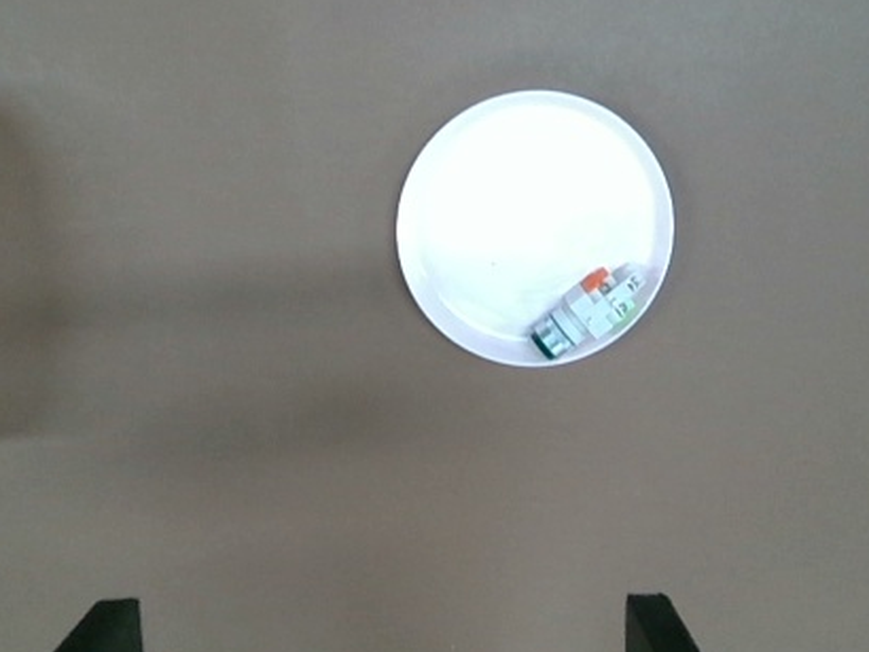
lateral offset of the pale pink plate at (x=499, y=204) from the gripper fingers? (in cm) Looks like 5.5 cm right.
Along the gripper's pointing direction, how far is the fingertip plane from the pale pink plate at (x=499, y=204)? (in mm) It's 408 mm.
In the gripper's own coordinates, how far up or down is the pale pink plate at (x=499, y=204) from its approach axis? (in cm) Shift 8.7 cm up.
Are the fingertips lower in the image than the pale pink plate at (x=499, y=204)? Yes.
